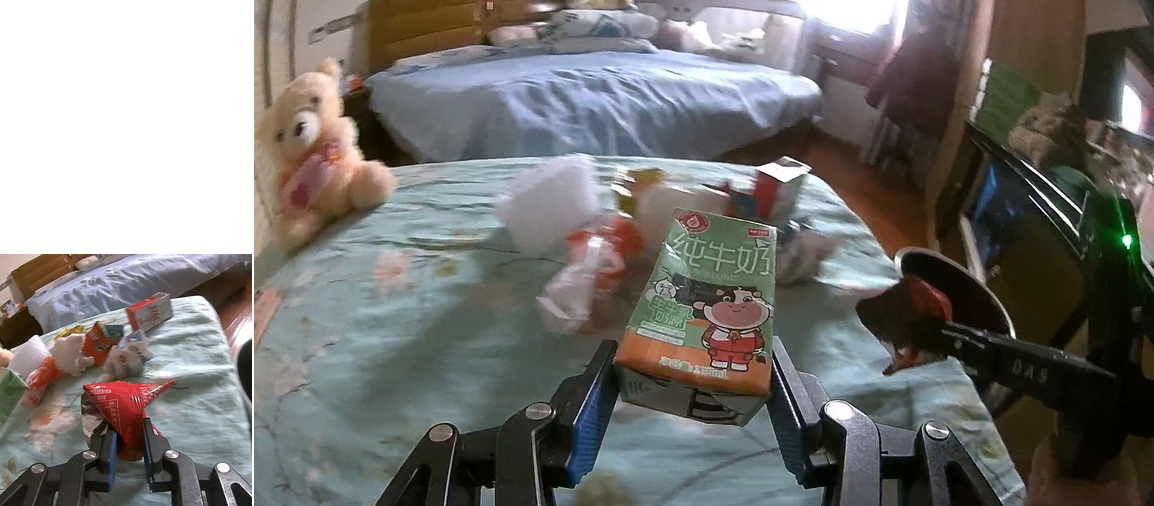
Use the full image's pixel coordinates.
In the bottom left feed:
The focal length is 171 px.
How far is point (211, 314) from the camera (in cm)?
27.1
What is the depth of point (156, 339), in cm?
26.7
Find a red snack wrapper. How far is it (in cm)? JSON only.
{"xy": [124, 407], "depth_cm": 10.5}
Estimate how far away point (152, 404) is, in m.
0.188
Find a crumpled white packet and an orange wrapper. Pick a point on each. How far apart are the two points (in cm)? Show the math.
Crumpled white packet: pixel (127, 360), depth ≈ 20.5 cm
Orange wrapper: pixel (41, 376), depth ≈ 26.2 cm
Gap in the image plane ≈ 14.6 cm
Depth gap = 26.2 - 20.5 = 5.7 cm
Total distance = sqrt(gap in the image plane^2 + depth gap^2) = sqrt(14.6^2 + 5.7^2) = 15.7 cm
